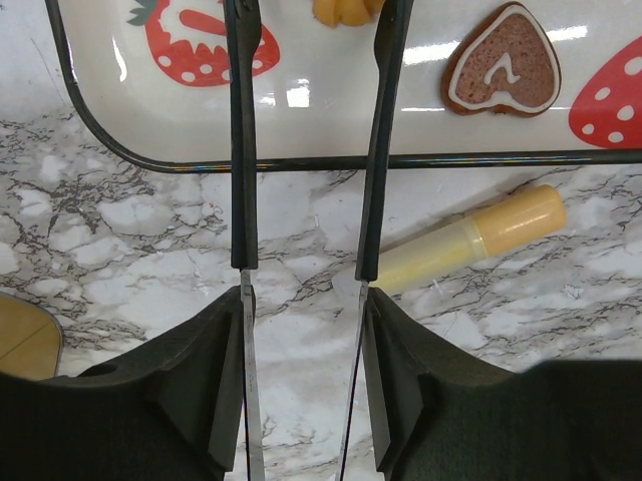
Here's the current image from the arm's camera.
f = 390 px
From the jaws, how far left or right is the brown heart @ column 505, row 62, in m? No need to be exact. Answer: Right 0.08 m.
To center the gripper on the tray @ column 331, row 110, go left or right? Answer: Right.
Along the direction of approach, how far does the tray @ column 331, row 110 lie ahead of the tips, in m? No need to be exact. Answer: Approx. 0.09 m.
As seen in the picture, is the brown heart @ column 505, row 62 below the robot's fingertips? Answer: No.
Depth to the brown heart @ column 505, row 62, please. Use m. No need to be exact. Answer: Approx. 0.17 m.
